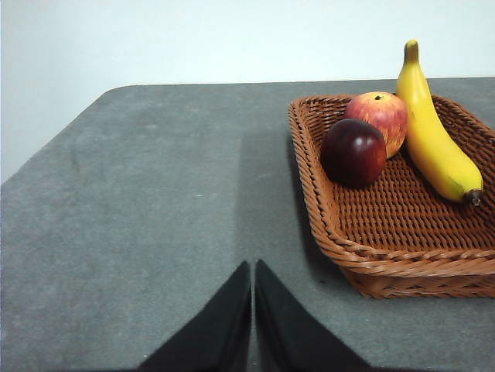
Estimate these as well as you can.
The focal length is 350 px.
Input: Which one's nearer, the wicker basket or the red apple near (380,108)? Reply in plain English.
Output: Closer: the wicker basket
Input: Where along the depth axis is the banana, counting from the camera (cm)? A rough figure will do. Reply in plain English.
Output: It's about 31 cm away.
Input: Determine the physical width of the dark red-purple fruit. Measure in cm. A rough figure will do. Reply in plain English.
Output: 6 cm
Input: How far do you reckon the wicker basket near (397,239) is from the red apple near (380,108) (cm)? A rough figure will do. Reply in plain English.
Output: I get 14 cm.
